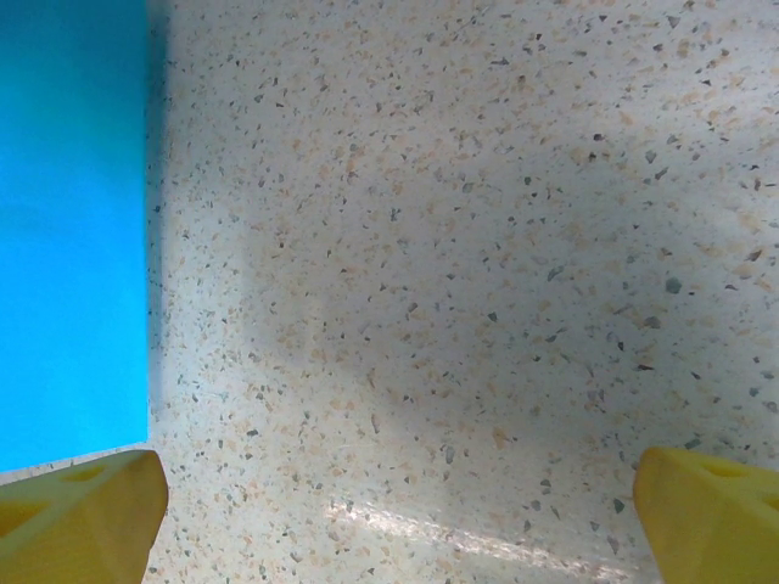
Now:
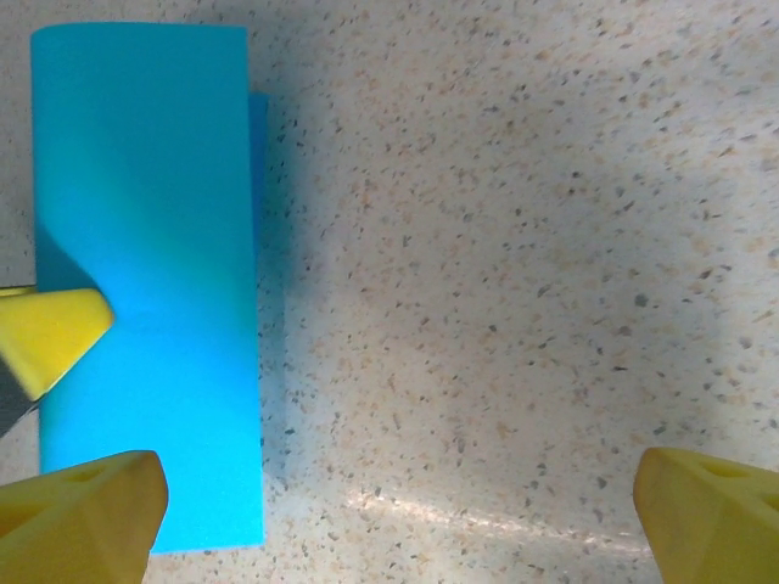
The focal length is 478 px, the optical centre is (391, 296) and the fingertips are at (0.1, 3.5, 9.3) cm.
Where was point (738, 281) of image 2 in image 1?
out of view
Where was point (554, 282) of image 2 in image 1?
[568, 264]
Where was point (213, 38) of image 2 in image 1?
out of view
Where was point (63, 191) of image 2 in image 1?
out of view
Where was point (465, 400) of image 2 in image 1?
[456, 402]
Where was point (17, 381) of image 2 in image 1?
out of view
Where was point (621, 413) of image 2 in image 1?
[645, 421]
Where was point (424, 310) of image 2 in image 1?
[412, 295]
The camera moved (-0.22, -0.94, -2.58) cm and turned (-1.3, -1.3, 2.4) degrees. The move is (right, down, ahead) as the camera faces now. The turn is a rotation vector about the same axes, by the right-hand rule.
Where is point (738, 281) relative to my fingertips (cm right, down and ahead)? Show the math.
In image 1: out of view, so can't triangulate
Estimated depth ≈ 13.0 cm
Right of the camera ≈ 9.6 cm
Down from the camera ≈ -0.4 cm
Offset = (right, down, depth) - fingertips = (9.6, -0.4, 13.0) - (0.1, 3.5, 9.3) = (9.5, -3.9, 3.7) cm
Would the fingertips close on that exact spot? no
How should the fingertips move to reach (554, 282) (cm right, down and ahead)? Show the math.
In image 1: (568, 264)
Lens distortion: small
Without the rotation = (568, 264) rotated by (1.3, 1.3, -2.4) degrees = (579, 245)
Disparity in y = 245 - 282 = -37 px
Pixels from centre = 245 - 296 = -51 px
Depth = (focal length × move down - pixels from centre × move ahead) / disparity = (478 × (-0.94) - (-51) × (-2.58)) / (-37) = (-449.32 - 131.58) / (-37) = -580.9 / (-37) = 15.7 cm
Right of the camera = (x - centre x) × depth / focal length = (554 - 391) × 15.7 / 478 = 5.4 cm
Down from the camera = (y - centre y) × depth / focal length = (282 - 296) × 15.7 / 478 = -0.5 cm
Offset = (right, down, depth) - fingertips = (5.4, -0.5, 15.7) - (0.1, 3.5, 9.3) = (5.3, -4.0, 6.4) cm
Would the fingertips close on that exact spot? no
